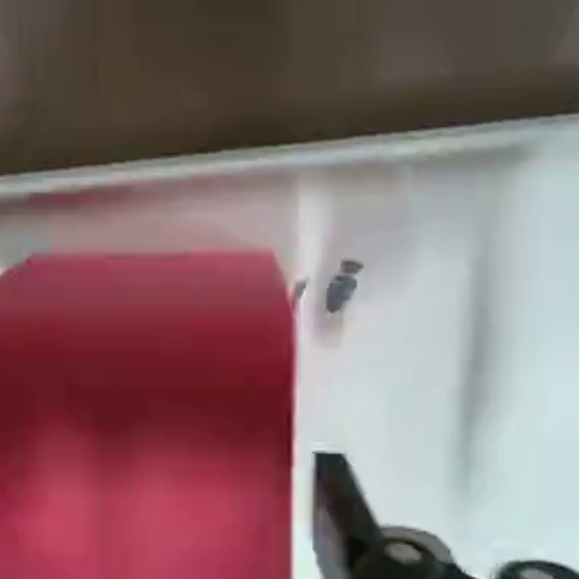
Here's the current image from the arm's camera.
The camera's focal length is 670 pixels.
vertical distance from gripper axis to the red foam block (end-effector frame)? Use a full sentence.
Measured in the wrist cam image, the red foam block's vertical distance from the end effector's aim line is 2.8 cm up.
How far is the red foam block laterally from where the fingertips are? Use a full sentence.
The off-center distance of the red foam block from the gripper centerline is 0.3 cm to the left.
